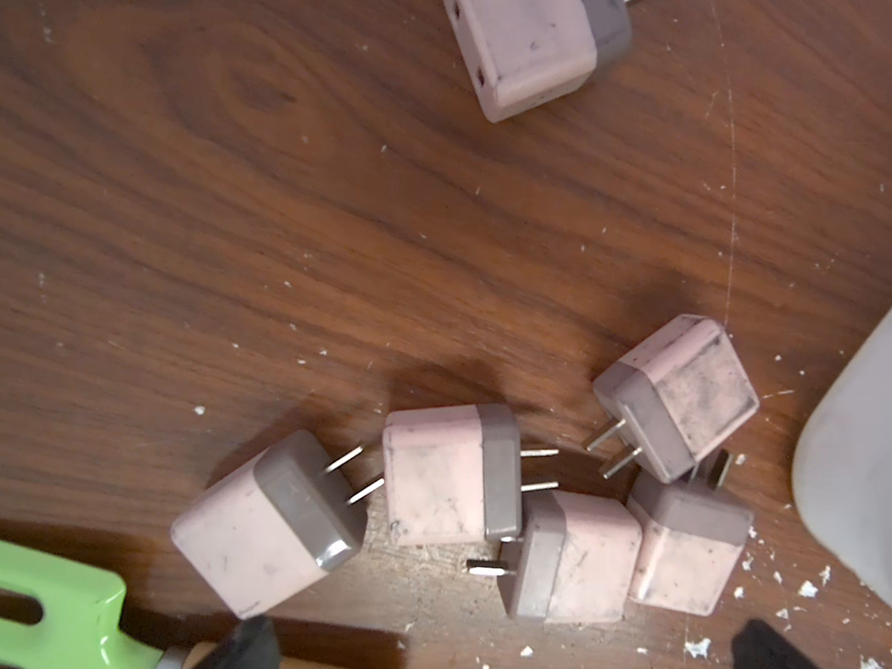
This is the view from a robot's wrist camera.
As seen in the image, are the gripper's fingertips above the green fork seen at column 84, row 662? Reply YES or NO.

YES

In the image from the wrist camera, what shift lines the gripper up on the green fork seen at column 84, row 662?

left 13.8 centimeters, down 6.8 centimeters

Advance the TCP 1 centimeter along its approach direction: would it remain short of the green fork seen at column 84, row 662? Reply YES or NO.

YES

